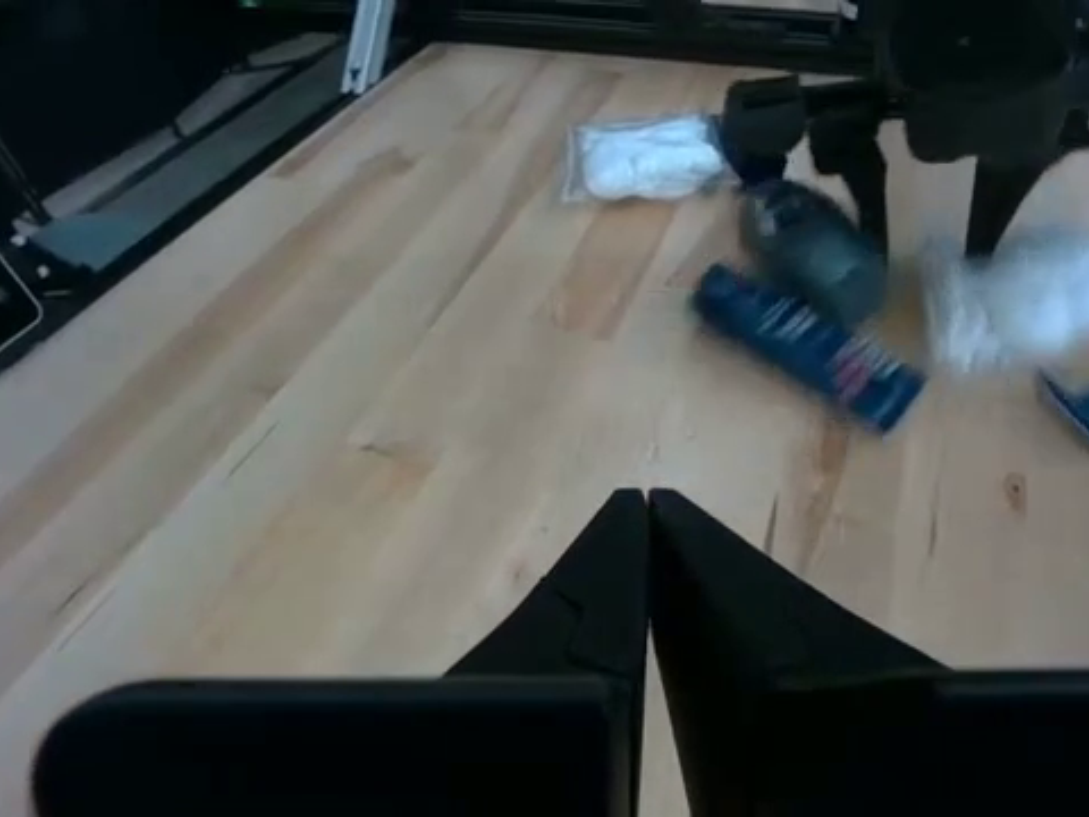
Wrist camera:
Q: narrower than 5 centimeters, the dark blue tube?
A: yes
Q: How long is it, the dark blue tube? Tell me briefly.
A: Around 10.6 centimeters, longest side.
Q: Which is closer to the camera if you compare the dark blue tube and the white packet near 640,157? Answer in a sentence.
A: It's the dark blue tube.
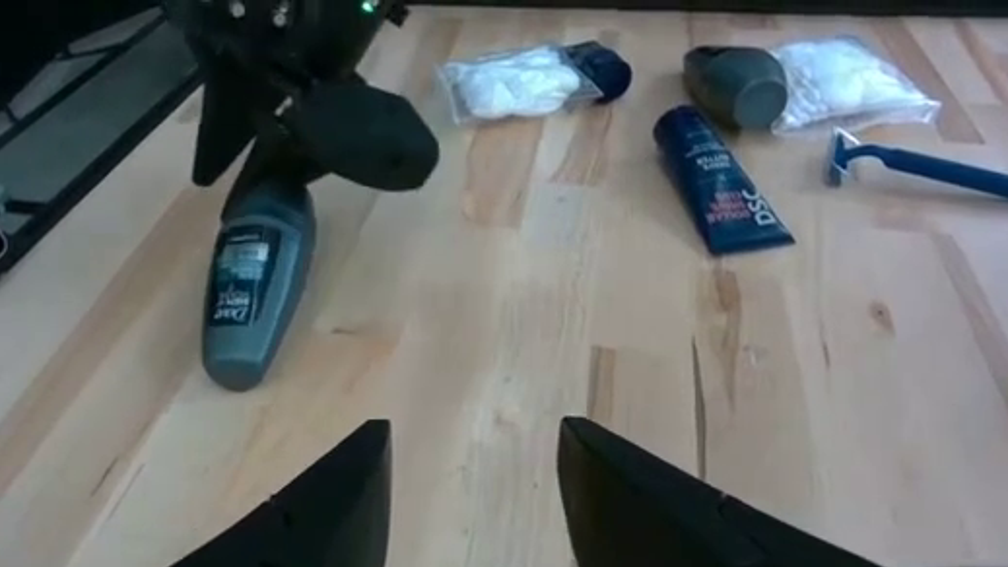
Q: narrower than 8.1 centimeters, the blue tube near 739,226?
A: yes
